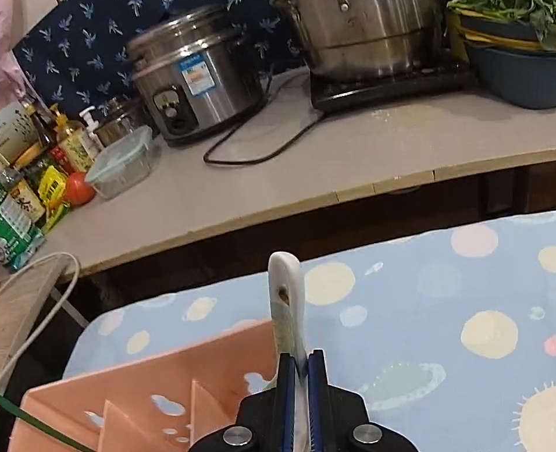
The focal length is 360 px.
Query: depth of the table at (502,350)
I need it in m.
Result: around 0.221 metres
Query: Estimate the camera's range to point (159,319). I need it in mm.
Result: around 406 millimetres
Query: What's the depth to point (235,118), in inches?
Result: around 27.9 inches
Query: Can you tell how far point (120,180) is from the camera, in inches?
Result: around 26.0 inches
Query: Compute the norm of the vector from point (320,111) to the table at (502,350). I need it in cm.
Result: around 49.8 centimetres
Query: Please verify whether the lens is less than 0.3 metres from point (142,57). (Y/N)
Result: N
